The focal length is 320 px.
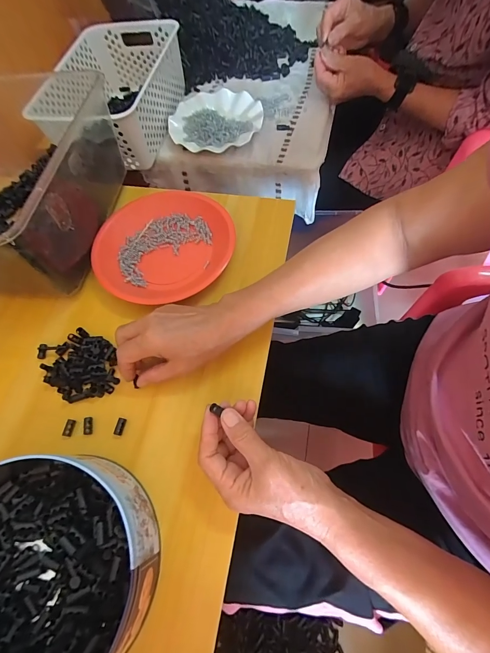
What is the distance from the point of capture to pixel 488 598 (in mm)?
242

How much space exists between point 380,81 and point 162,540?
30.46 inches

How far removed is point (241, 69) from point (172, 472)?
2.684 feet

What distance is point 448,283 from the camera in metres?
0.473

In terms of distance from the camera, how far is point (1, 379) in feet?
1.271

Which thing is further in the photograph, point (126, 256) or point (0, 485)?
point (126, 256)

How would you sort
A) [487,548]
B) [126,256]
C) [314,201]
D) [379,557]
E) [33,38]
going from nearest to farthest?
1. [379,557]
2. [487,548]
3. [126,256]
4. [314,201]
5. [33,38]

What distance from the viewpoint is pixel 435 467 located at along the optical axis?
35.5cm

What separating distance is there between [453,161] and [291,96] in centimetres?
34.3

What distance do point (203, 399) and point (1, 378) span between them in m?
0.253

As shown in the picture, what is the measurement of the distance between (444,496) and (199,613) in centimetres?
27.6

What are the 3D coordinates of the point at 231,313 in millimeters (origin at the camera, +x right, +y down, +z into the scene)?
(-14, -14, 326)

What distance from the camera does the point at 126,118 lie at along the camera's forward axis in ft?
1.666

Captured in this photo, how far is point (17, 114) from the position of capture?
0.580 meters

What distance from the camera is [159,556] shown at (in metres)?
0.292

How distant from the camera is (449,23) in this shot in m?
0.556

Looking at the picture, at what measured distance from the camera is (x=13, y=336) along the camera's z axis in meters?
0.407

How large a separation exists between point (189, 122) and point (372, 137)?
1.309ft

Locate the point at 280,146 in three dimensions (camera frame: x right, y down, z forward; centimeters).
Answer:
(6.5, -33.6, 58.8)

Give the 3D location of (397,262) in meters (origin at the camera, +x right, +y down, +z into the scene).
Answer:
(0.169, -0.071, 0.349)

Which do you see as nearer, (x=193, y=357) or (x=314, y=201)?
(x=193, y=357)

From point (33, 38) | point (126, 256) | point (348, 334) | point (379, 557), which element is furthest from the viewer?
point (33, 38)

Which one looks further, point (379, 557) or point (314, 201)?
point (314, 201)
